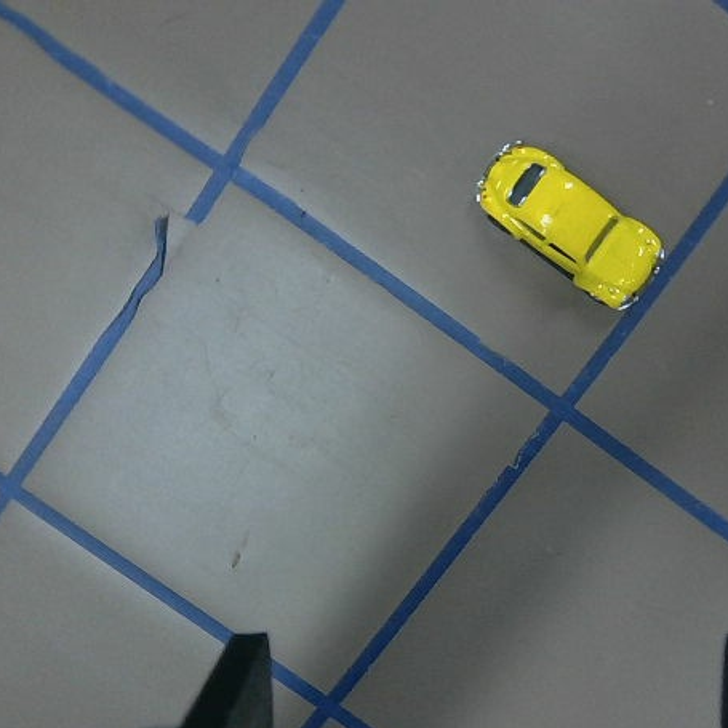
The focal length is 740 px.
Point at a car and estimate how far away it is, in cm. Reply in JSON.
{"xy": [530, 196], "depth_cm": 40.0}
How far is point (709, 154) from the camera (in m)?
0.43
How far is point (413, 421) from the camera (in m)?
0.45
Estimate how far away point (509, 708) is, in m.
0.47
